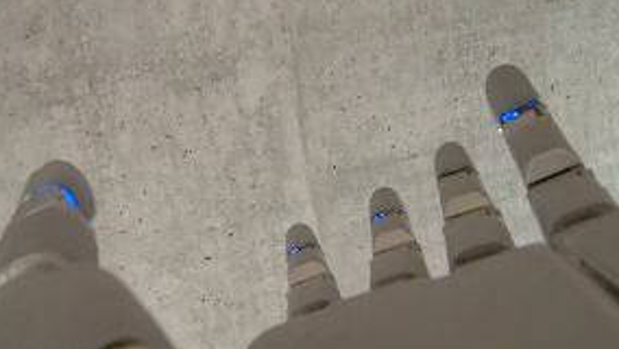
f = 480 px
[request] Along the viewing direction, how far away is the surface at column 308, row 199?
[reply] 0.939 meters.
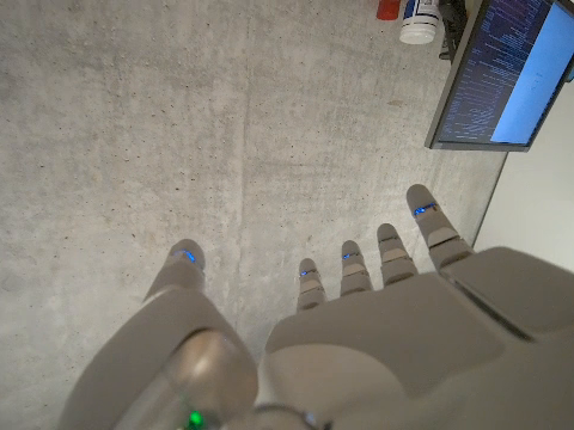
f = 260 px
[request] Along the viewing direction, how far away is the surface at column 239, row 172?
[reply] 0.943 meters.
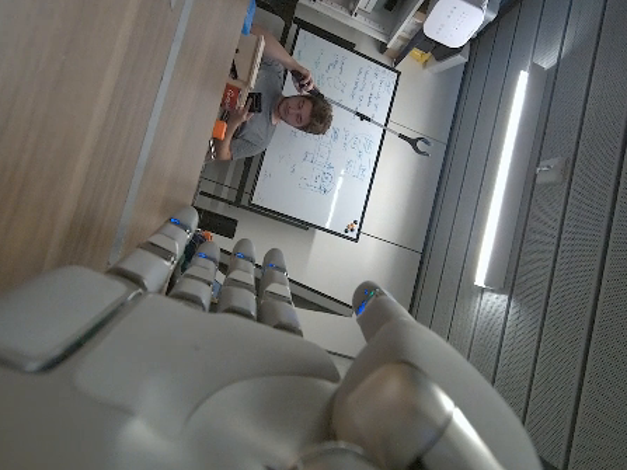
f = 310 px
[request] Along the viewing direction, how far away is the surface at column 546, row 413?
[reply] 1.430 meters.
